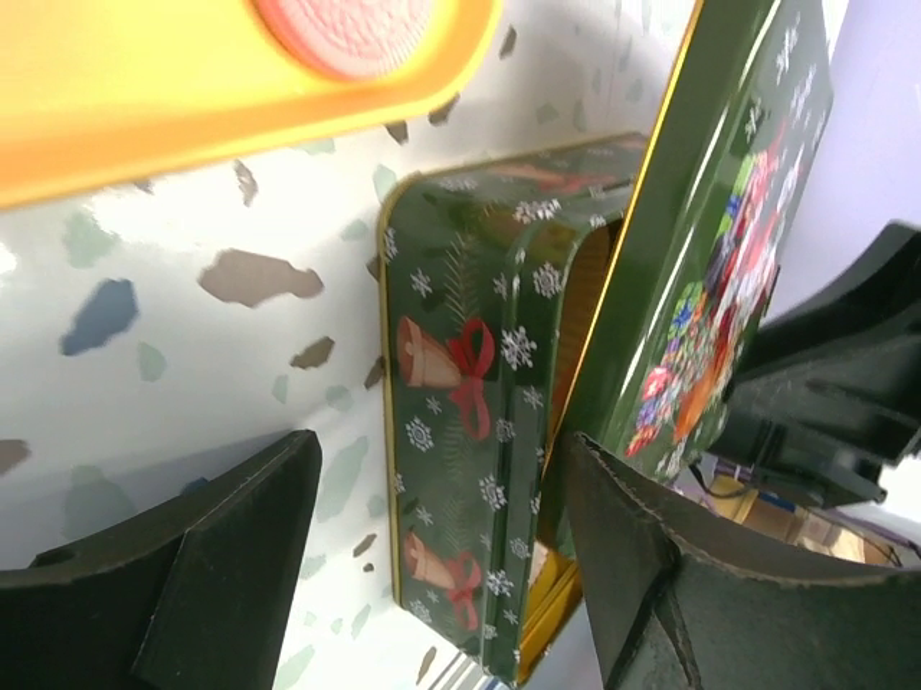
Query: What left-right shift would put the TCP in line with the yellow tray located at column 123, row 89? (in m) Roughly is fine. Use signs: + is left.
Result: 0.05
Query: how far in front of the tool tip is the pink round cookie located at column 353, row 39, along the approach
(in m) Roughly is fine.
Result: 0.04
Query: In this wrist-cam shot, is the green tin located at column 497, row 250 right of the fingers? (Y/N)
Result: Y
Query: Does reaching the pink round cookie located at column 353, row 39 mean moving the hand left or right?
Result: left
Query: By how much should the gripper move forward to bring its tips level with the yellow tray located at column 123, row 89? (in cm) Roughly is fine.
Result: 1
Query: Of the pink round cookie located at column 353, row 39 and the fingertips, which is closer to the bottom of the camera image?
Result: the fingertips
